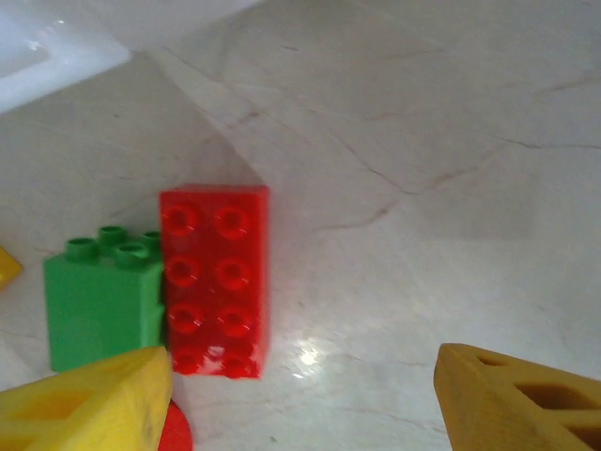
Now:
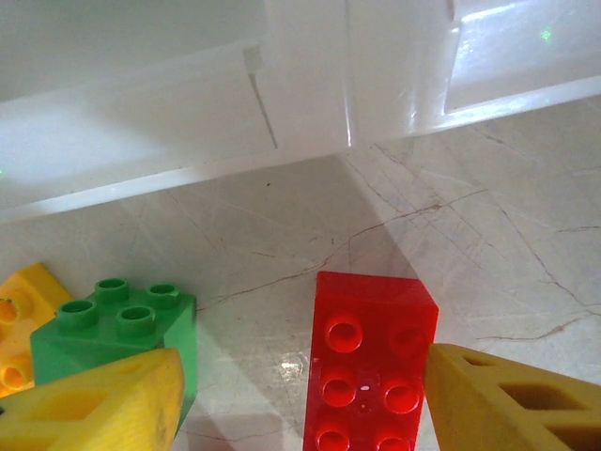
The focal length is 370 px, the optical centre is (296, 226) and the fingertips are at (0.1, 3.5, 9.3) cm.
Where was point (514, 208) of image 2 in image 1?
[319, 106]
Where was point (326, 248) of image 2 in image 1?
[173, 164]
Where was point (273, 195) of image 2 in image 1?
[122, 125]
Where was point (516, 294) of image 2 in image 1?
[338, 184]
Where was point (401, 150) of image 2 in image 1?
[215, 69]
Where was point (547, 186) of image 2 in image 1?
[342, 83]
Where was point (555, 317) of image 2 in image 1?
[377, 200]
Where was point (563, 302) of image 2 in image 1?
[380, 185]
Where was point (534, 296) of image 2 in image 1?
[354, 184]
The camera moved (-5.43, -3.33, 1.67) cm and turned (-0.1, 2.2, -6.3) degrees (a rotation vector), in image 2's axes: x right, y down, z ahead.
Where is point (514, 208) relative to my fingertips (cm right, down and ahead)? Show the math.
Same point in image 1: (319, 106)
Lens distortion: small
With the camera's turn undone = (319, 106) rotated by (0.1, -2.2, 6.3) degrees = (318, 108)
Parallax in x = 318 - 514 = -196 px
Pixels from centre = 318 - 296 = 22 px
Depth = (focal length × move right - pixels from centre × move ahead) / parallax = (370 × (-5.43) - 22 × 1.67) / (-196) = (-2009.1 - 36.74) / (-196) = -2045.84 / (-196) = 10.4 cm
Right of the camera = (x - centre x) × depth / focal length = (514 - 296) × 10.4 / 370 = 6.1 cm
Down from the camera = (y - centre y) × depth / focal length = (208 - 226) × 10.4 / 370 = -0.5 cm
From the fingertips = (right, down, depth) - fingertips = (6.1, -0.5, 10.4) - (0.1, 3.5, 9.3) = (6.0, -4.0, 1.1) cm
Between the fingers? no
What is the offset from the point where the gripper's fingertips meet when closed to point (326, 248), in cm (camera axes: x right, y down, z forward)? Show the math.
Same point in image 1: (173, 164)
Lens distortion: small
With the camera's turn undone = (173, 164) rotated by (0.1, -2.2, 6.3) degrees = (165, 148)
Parallax in x = 165 - 326 = -161 px
Pixels from centre = 165 - 296 = -131 px
Depth = (focal length × move right - pixels from centre × move ahead) / parallax = (370 × (-5.43) - (-131) × 1.67) / (-161) = (-2009.1 - (-218.77)) / (-161) = -1790.33 / (-161) = 11.1 cm
Right of the camera = (x - centre x) × depth / focal length = (326 - 296) × 11.1 / 370 = 0.9 cm
Down from the camera = (y - centre y) × depth / focal length = (248 - 226) × 11.1 / 370 = 0.7 cm
From the fingertips = (right, down, depth) - fingertips = (0.9, 0.7, 11.1) - (0.1, 3.5, 9.3) = (0.8, -2.8, 1.8) cm
Between the fingers? no
